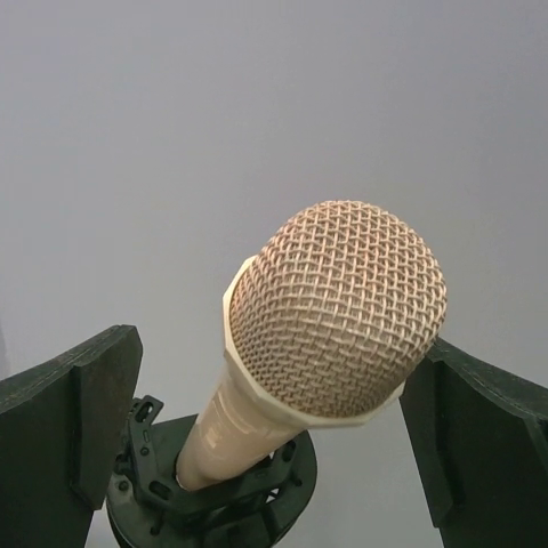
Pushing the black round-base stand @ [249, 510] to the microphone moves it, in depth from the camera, closer
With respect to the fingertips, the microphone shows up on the right side of the frame.
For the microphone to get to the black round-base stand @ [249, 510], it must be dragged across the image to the left.
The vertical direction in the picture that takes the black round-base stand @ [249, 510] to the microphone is up.
